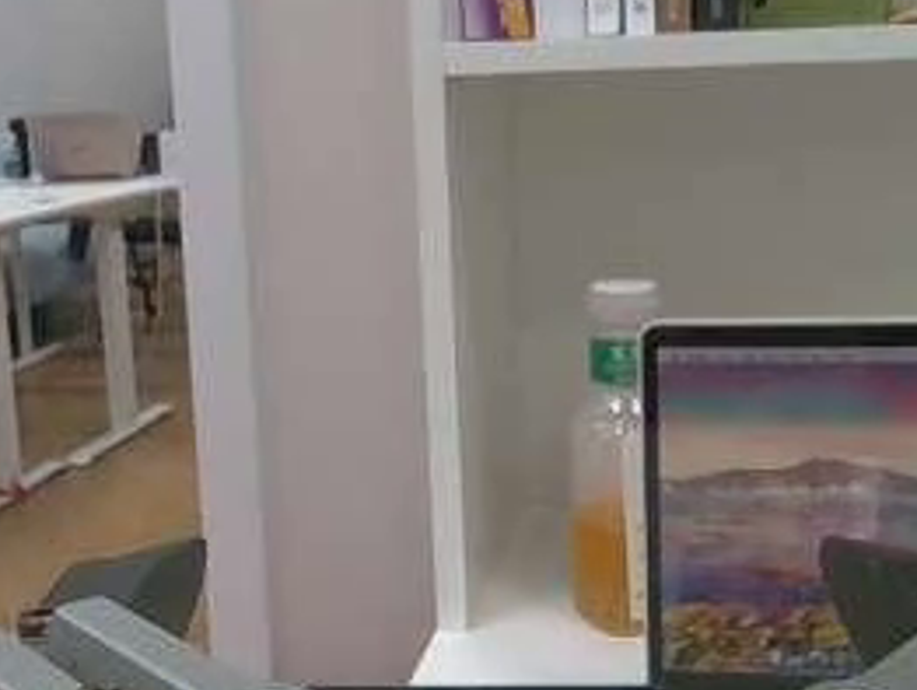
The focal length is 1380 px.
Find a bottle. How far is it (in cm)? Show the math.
Location: (600, 600)
Edges: (602, 627), (618, 281)
Apparent size = sqrt((618 - 602)**2 + (627 - 281)**2) = 346 px
Real size ~ 20.3 cm
Depth = focal length * real size / apparent size = 1380 * 20.3 / 346 = 81.0 cm
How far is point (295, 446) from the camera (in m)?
1.086
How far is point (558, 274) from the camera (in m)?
1.012
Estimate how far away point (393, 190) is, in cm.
103.9
